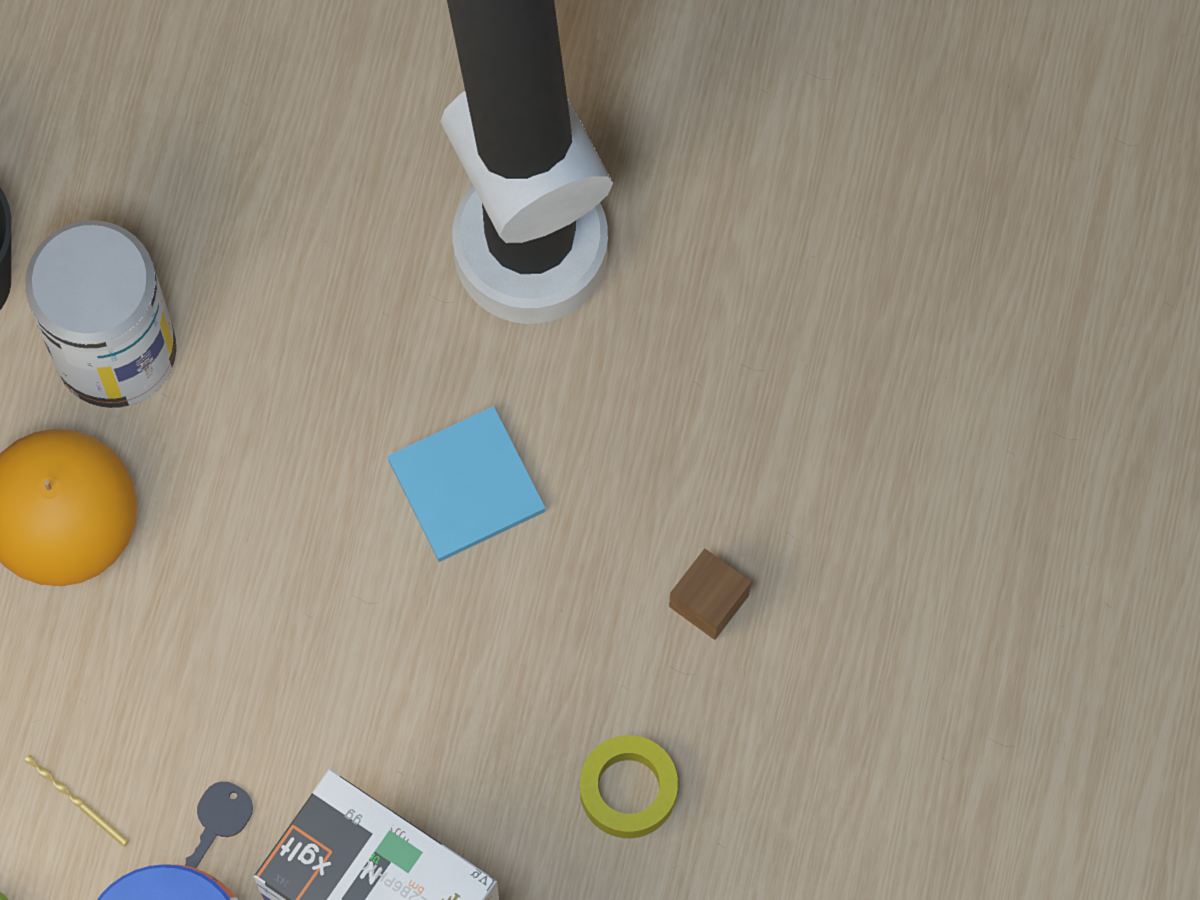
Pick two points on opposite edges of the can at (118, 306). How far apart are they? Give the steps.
Real size ≈ 6.4 cm
Opposite edges: (43, 337), (160, 290)
Size in the image = sqrt((160 - 43)^2 + (337 - 290)^2) = 126 px
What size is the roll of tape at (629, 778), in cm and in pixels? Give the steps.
Real size ≈ 5.3 cm
Opposite edges: (629, 735), (629, 837)
Size in the image = 837 - 735 = 102 px
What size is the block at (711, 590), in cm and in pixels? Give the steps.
Real size ≈ 3.5 cm
Opposite edges: (689, 621), (729, 567)
Size in the image = sqrt((729 - 689)^2 + (621 - 567)^2) = 67 px
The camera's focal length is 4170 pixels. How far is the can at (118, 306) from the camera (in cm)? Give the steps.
Distance from the camera = focal length * real size / size in the image = 4170 * 6.4 / 126 = 211.8 cm
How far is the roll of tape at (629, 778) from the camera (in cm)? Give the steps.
Distance from the camera = focal length * real size / size in the image = 4170 * 5.3 / 102 = 216.7 cm
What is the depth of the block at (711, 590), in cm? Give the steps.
Distance from the camera = focal length * real size / size in the image = 4170 * 3.5 / 67 = 217.8 cm
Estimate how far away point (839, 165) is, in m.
2.261
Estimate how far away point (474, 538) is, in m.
2.194
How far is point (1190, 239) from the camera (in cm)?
225.0
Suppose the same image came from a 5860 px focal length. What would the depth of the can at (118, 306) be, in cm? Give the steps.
Distance from the camera = focal length * real size / size in the image = 5860 * 6.4 / 126 = 297.7 cm
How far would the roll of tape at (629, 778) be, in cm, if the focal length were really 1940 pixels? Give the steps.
Distance from the camera = focal length * real size / size in the image = 1940 * 5.3 / 102 = 100.8 cm
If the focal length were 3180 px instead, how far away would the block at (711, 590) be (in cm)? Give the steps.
Distance from the camera = focal length * real size / size in the image = 3180 * 3.5 / 67 = 166.1 cm
